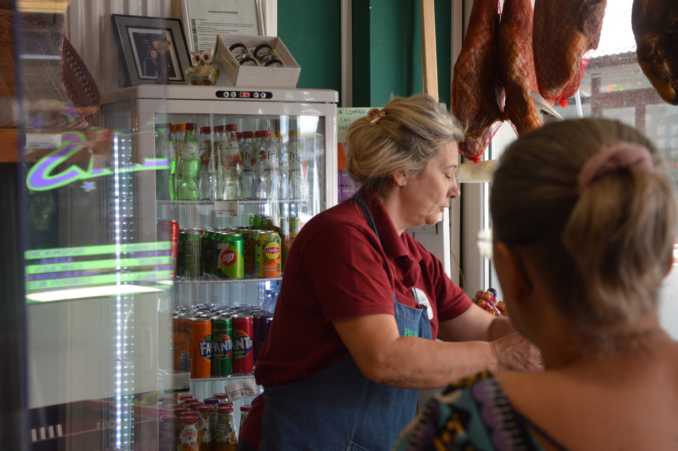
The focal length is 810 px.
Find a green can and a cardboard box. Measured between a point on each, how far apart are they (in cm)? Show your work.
Green can: pixel (222, 346), depth ≈ 190.1 cm
Cardboard box: pixel (256, 71), depth ≈ 187.8 cm
Difference across the image ≈ 64.6 cm
Depth difference = 190.1 - 187.8 = 2.3 cm
Total distance = √(difference across the image² + depth difference²) = √(64.6² + 2.3²) = 64.6 cm
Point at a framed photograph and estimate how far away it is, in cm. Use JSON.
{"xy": [152, 49], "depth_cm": 199.5}
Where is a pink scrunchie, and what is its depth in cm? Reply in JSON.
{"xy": [615, 162], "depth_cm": 90.3}
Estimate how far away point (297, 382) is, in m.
1.346
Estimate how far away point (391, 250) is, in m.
1.354
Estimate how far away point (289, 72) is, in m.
1.902
